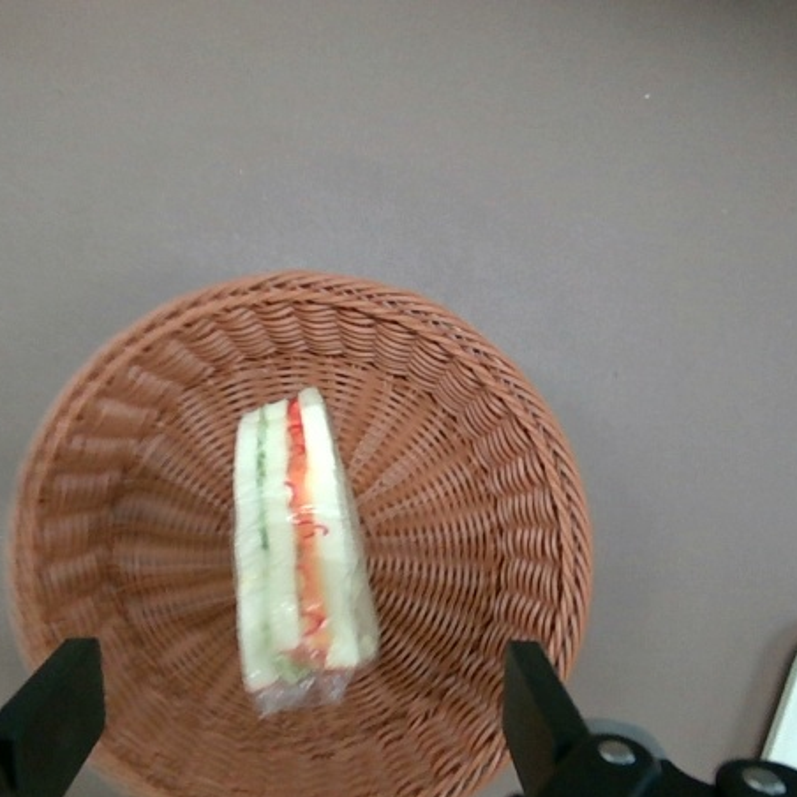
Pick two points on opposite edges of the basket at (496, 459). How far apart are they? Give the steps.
Physical span ≈ 28.8 cm
Edges: (141, 322), (467, 793)
Span in pixels = √((467 - 141)² + (793 - 322)²) = 573 px
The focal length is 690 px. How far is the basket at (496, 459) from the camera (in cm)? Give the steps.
Depth = focal length × physical span / span in pixels = 690 × 28.8 / 573 = 34.7 cm
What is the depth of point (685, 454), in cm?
39.6
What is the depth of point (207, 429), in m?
0.380
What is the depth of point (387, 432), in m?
0.378
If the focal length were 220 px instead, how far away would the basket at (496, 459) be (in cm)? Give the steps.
Depth = focal length × physical span / span in pixels = 220 × 28.8 / 573 = 11.1 cm
